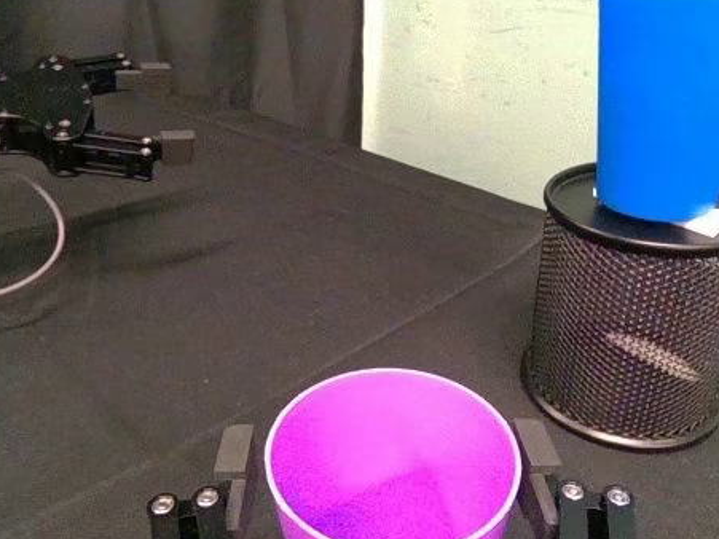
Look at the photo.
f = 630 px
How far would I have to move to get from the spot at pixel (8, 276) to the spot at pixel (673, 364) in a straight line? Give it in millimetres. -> About 382 mm
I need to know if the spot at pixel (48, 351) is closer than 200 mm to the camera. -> No
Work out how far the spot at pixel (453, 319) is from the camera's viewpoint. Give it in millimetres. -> About 362 mm
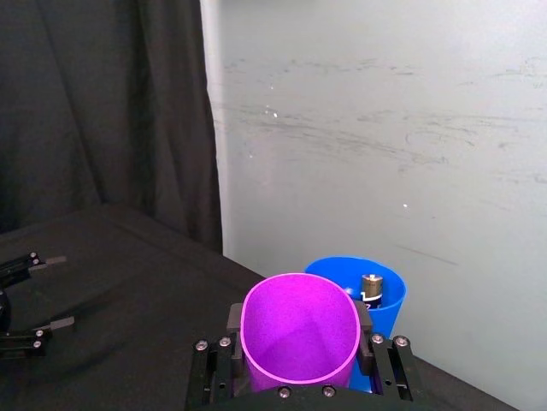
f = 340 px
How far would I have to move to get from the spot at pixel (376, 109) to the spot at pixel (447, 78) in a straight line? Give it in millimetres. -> About 127 mm
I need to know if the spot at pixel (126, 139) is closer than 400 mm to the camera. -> No
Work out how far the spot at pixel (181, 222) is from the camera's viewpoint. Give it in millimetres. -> About 931 mm
